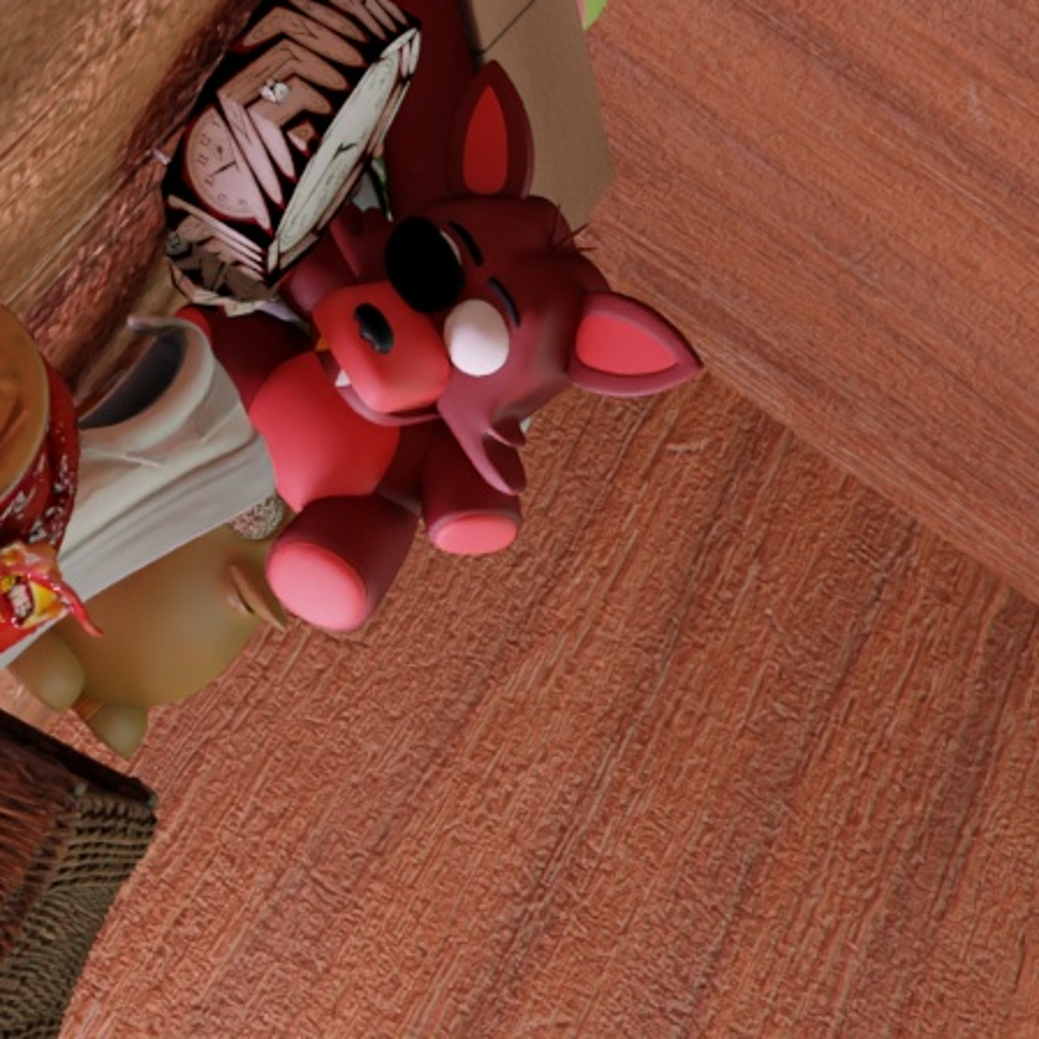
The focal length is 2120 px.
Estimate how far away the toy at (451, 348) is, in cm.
86.6
